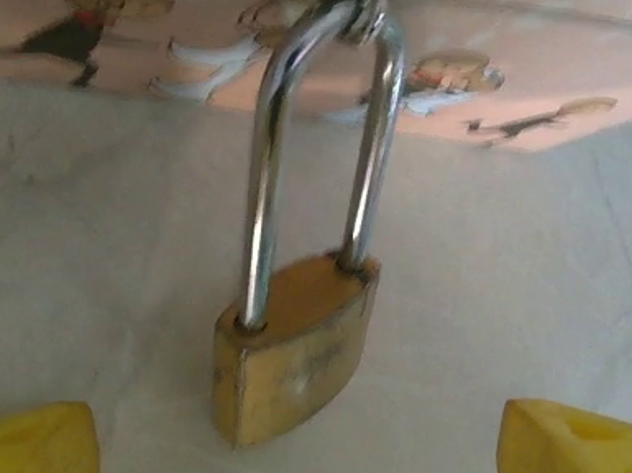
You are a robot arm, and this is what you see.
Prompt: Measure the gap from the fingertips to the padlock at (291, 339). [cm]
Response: 1.4

